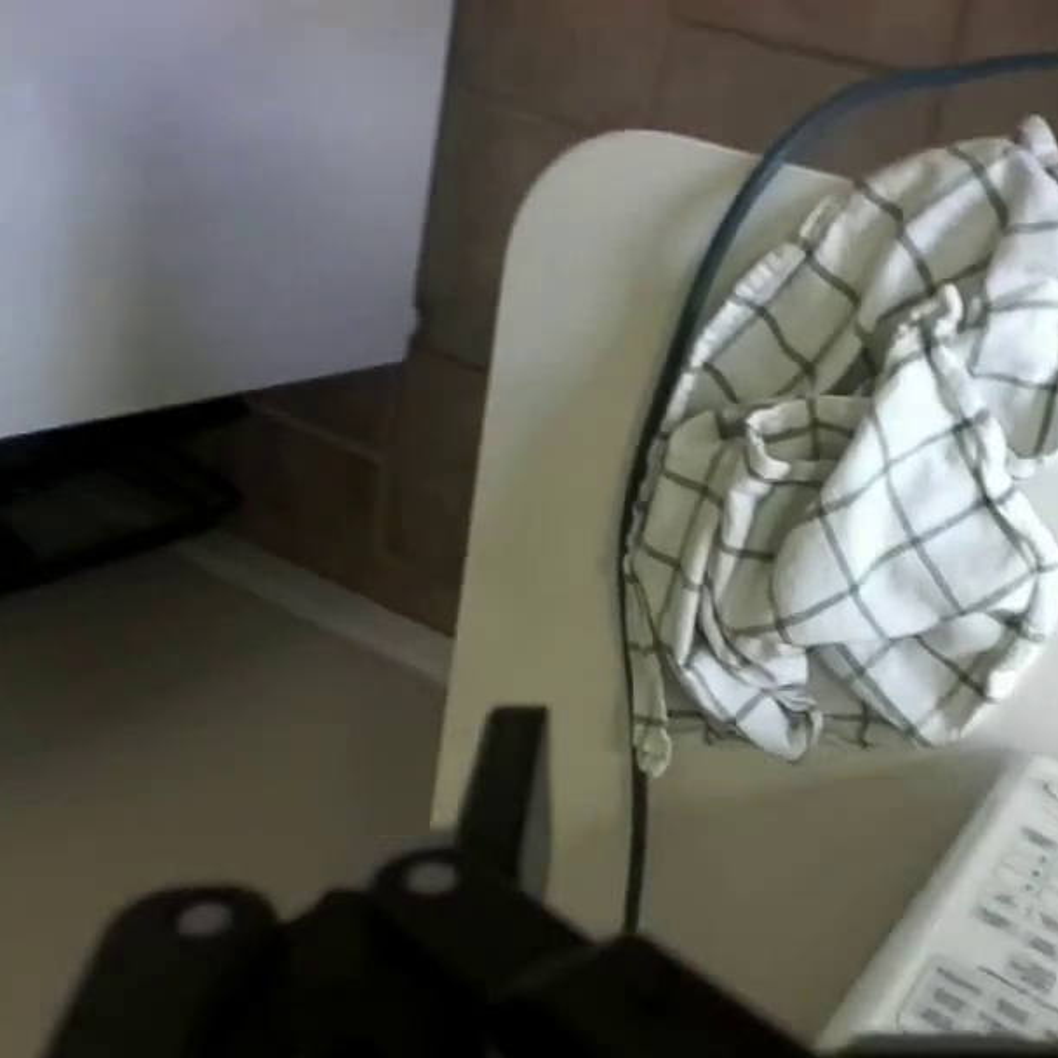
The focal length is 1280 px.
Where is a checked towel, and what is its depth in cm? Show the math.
Position in the image: (844, 580)
Opposite edges: (814, 743), (914, 158)
Size in pixels = √((914 - 814)² + (743 - 158)²) = 593 px
Real size ≈ 27.6 cm
Distance from the camera = focal length × real size / size in pixels = 1280 × 27.6 / 593 = 59.6 cm
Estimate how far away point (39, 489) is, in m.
1.89
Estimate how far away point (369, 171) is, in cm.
144.5
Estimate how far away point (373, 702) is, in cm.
167.4
